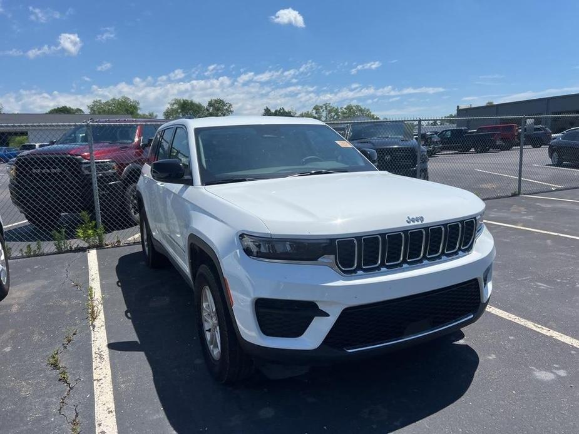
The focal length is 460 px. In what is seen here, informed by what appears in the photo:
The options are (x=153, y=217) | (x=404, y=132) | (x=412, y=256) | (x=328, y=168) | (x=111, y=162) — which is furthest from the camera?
(x=404, y=132)

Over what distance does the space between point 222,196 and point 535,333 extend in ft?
9.22

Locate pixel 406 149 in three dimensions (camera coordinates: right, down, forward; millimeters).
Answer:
(2671, -1535, 10547)

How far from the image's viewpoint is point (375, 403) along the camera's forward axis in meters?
2.95

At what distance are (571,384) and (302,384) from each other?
70.5 inches

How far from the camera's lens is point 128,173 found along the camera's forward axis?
8.05m

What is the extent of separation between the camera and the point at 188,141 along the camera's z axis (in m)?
4.12

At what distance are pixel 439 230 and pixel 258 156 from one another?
1762mm

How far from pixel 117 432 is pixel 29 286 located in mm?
3513

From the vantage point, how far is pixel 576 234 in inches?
276

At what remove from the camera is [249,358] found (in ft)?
9.88

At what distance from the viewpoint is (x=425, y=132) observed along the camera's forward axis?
1619 centimetres

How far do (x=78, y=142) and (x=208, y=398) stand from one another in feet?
24.7

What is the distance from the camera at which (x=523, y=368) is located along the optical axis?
3.28 m

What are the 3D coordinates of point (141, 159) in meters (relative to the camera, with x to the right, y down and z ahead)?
(-2.68, -1.05, 8.39)

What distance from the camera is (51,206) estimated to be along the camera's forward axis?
7.94 meters

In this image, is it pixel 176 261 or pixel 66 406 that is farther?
pixel 176 261

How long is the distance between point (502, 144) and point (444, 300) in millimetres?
19973

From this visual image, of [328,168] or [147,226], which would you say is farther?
[147,226]

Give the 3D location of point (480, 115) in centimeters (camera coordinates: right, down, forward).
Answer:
(2558, -1363, 6194)

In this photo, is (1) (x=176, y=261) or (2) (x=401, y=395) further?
(1) (x=176, y=261)

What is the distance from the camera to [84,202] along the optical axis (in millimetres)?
7816

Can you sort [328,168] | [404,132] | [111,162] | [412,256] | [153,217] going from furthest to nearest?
[404,132] → [111,162] → [153,217] → [328,168] → [412,256]
